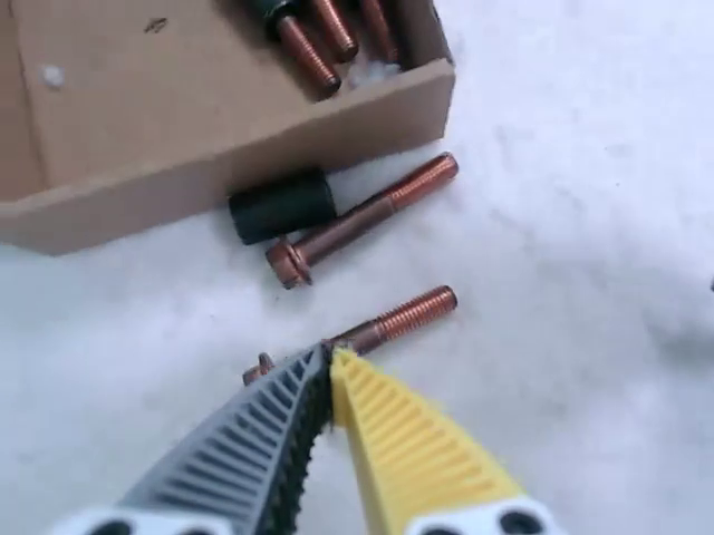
From where the picture was taken, the loose sleeve is about 20.9 cm away.
At its longest, the loose sleeve measures roughly 4.2 cm.
The span of the loose sleeve from edge to edge is 2.2 cm.
